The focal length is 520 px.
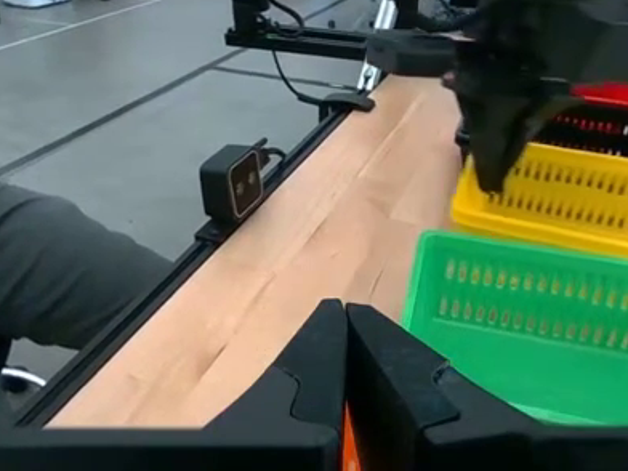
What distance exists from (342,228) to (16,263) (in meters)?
0.446

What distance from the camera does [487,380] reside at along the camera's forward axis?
28.8 cm

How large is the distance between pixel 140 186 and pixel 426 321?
1.803 metres

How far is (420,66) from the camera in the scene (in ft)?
0.923

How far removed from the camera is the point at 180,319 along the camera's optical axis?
326mm

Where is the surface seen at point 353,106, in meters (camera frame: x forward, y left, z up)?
(0.598, -0.045, 0.148)

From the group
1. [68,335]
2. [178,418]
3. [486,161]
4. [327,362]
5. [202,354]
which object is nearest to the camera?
[327,362]

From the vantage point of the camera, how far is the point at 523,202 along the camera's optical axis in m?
0.400

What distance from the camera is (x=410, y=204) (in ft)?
1.431

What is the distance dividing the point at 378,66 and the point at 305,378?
247 mm

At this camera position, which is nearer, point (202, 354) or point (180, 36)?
point (202, 354)

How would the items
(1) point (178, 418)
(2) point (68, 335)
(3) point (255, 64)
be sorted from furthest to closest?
(3) point (255, 64), (2) point (68, 335), (1) point (178, 418)

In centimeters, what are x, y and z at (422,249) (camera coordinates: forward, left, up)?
(28.6, -5.9, -0.7)

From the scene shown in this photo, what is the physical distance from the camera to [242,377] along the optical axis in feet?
0.953

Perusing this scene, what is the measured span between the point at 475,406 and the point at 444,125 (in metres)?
0.533

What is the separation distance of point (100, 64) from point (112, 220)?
1751mm

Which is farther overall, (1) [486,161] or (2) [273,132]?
(2) [273,132]

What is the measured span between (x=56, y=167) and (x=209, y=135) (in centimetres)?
64.2

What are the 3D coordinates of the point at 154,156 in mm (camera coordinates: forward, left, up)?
(2142, 665, 330)

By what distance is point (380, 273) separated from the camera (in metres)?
0.364

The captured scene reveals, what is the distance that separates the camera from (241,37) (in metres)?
0.806

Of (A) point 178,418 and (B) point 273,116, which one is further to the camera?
(B) point 273,116

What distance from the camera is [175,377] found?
28.9 centimetres
